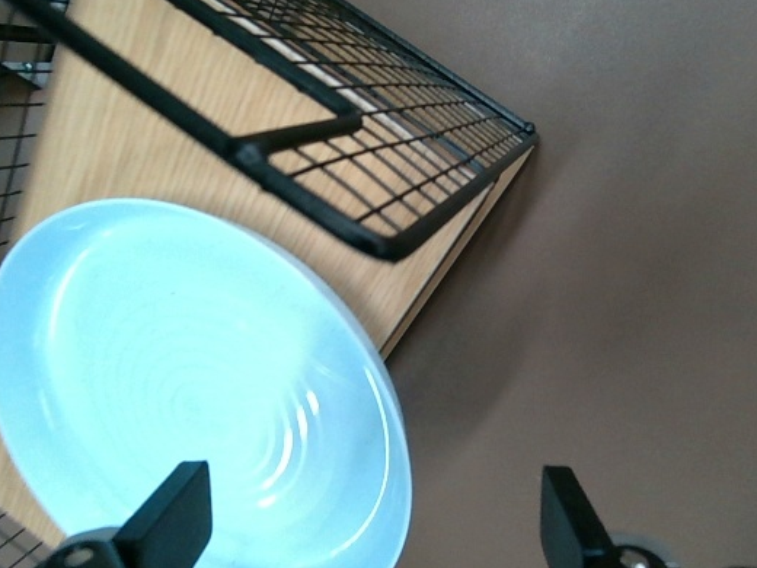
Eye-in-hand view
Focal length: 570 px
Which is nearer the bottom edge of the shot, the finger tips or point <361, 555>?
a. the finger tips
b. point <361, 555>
b
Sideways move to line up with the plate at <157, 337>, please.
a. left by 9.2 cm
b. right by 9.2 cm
a
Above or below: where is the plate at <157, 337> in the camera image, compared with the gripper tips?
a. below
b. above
b
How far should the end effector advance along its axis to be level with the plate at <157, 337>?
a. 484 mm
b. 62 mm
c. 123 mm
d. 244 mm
b
